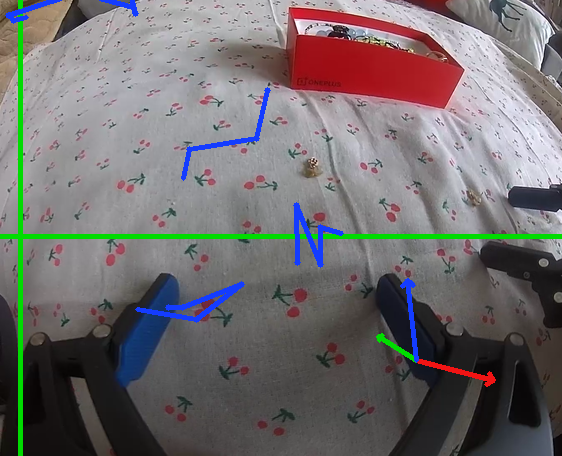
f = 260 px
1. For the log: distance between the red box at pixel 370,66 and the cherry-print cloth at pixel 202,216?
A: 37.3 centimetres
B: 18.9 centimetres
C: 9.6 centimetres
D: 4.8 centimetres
B
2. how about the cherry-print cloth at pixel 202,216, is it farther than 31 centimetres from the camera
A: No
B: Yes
A
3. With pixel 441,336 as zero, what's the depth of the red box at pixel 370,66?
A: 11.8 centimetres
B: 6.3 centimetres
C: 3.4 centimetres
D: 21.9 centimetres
A
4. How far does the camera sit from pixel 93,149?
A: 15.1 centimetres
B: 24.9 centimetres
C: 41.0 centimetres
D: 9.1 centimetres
A
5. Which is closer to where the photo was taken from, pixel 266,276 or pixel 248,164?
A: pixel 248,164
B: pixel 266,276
B
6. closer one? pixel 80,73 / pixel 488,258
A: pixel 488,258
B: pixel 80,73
A
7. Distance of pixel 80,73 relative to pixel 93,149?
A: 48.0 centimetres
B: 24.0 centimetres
B
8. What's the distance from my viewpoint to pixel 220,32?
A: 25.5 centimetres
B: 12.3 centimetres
A
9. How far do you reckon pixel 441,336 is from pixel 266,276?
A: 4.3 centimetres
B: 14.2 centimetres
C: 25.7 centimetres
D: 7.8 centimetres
D
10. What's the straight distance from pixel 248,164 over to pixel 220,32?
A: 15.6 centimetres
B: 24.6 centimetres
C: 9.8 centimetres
B
